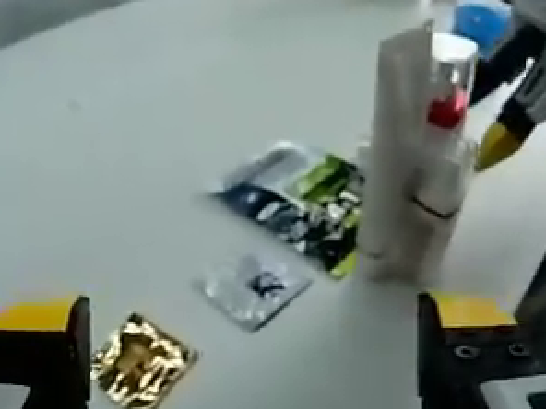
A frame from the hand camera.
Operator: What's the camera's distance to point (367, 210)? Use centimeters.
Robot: 24.5 centimeters
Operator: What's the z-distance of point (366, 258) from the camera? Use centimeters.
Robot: 27.4 centimeters
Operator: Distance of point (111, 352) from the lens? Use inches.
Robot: 9.9 inches
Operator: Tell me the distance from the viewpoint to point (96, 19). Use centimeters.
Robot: 89.4 centimeters
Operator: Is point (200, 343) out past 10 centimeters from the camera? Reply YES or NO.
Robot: YES
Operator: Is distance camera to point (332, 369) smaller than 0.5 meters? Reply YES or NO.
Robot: YES
